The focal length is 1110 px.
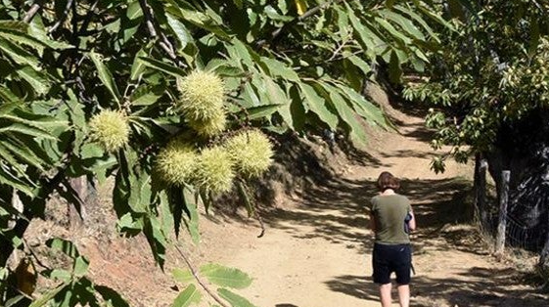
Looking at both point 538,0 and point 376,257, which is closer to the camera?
point 538,0

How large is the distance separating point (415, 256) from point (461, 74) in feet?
9.27

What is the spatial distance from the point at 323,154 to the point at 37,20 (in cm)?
2233

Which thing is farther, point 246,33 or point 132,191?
point 246,33

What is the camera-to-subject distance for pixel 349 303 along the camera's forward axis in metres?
13.0

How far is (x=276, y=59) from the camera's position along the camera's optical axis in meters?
3.53

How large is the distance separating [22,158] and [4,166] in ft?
0.19

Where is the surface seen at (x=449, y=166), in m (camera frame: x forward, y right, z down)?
(26.30, 4.09, 0.30)

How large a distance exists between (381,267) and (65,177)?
28.4 feet

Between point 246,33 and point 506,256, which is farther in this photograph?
point 506,256

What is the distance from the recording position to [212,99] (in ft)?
7.89

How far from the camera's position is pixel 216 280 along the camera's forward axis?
2.90 meters

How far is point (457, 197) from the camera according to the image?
21293mm

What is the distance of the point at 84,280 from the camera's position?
3.01 meters

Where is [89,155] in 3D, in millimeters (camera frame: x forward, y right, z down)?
(2899, -488, 7)

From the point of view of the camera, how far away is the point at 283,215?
1978 cm

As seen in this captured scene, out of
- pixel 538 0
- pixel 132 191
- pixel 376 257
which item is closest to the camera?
pixel 132 191

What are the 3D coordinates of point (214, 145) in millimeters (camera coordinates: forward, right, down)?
(2503, -135, -19)

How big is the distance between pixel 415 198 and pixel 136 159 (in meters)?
20.3

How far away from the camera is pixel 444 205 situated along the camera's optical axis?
69.7 ft

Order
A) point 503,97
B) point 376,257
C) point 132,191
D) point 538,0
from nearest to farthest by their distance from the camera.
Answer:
point 132,191
point 538,0
point 376,257
point 503,97

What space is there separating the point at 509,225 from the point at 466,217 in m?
2.21

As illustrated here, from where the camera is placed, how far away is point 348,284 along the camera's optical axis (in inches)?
560
